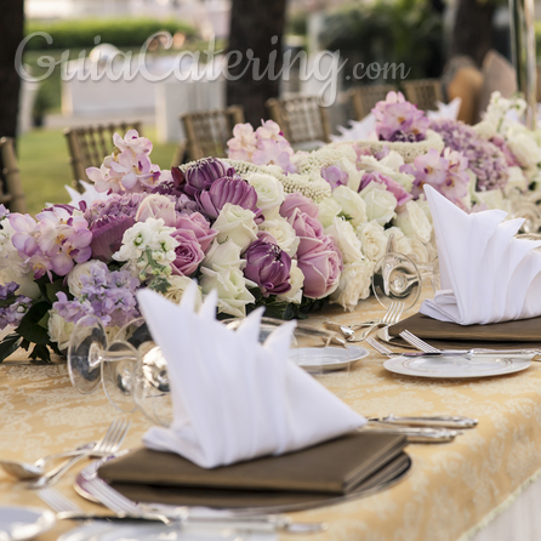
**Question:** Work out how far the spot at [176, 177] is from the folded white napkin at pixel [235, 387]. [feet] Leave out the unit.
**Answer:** 1.7

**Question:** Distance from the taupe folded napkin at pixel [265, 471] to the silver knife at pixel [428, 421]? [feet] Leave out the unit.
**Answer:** 0.7

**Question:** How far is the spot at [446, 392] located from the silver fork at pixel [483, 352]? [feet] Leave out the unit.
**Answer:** 0.4

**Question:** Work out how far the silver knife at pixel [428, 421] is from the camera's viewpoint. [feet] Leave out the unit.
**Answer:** 4.4

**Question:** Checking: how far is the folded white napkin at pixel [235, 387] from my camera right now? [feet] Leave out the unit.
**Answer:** 3.9

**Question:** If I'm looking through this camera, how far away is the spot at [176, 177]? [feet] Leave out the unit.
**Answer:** 5.5

